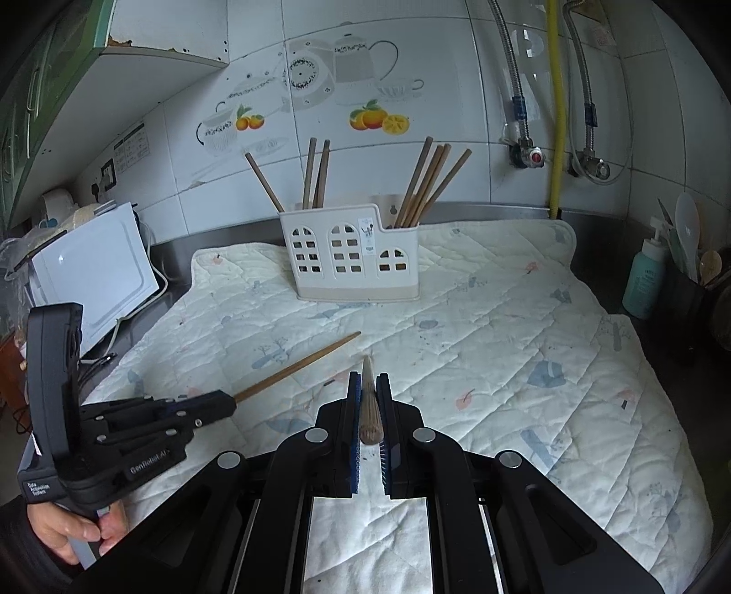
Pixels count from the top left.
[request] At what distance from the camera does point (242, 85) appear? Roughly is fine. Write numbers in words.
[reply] Three hundred seventy-two millimetres
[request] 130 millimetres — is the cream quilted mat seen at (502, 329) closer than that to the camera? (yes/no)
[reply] No
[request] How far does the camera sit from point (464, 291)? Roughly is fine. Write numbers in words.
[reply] Four hundred three millimetres
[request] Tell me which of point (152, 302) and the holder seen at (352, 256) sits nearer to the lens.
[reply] The holder seen at (352, 256)
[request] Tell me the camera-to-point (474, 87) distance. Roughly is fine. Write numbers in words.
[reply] Three hundred twenty-nine millimetres
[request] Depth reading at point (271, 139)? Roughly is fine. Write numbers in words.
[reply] Four hundred thirty-three millimetres
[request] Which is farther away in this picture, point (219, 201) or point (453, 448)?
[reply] Point (219, 201)
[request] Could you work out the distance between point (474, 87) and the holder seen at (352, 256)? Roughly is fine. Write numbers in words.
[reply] Three hundred fifty-nine millimetres
